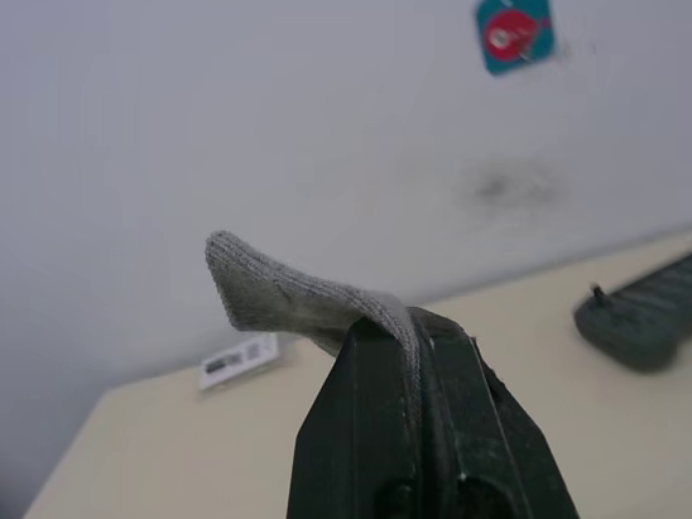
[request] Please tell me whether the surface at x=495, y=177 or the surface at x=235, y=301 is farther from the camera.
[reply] The surface at x=495, y=177.
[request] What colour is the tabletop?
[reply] Pale cream
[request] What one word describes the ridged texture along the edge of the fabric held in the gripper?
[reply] Ribbed
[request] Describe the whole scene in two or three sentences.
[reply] A dark gripper is holding a piece of grey knitted fabric above a pale tabletop. A small white tag lies on the table to the left, and a dark object with a rounded end sits at the right. Behind the table is a plain pale wall with a smudge and a teal and red item on it.
